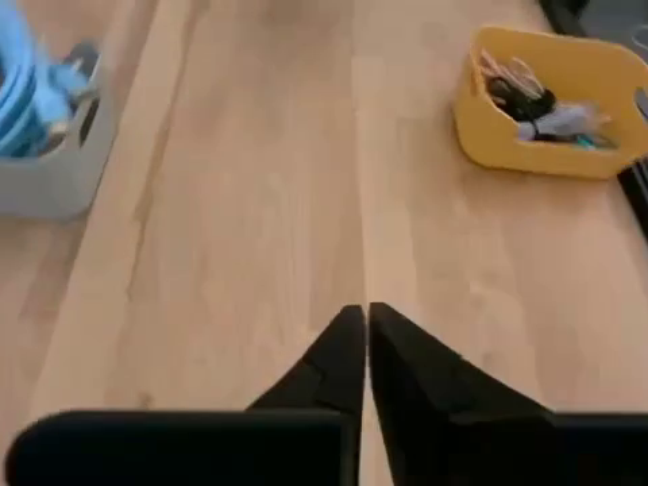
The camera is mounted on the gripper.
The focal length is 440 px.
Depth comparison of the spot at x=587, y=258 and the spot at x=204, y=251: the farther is the spot at x=587, y=258.
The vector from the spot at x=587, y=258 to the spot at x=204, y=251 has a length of 36.7 cm.
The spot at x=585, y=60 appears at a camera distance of 49.3 cm.
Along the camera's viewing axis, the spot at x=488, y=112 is 40.1 cm out.
